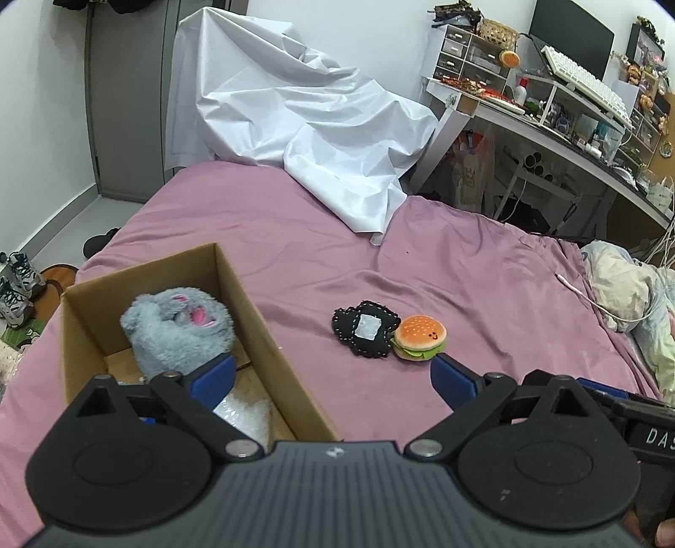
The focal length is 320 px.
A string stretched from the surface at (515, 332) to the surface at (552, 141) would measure 0.449 metres.
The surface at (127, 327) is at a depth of 0.219 metres.
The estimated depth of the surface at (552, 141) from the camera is 0.494 metres.
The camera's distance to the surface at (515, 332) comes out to 0.356 metres.
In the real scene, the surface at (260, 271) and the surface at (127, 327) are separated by 0.180 metres, point to point.
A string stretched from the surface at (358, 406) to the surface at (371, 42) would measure 0.976 metres.
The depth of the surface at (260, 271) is 0.370 metres.
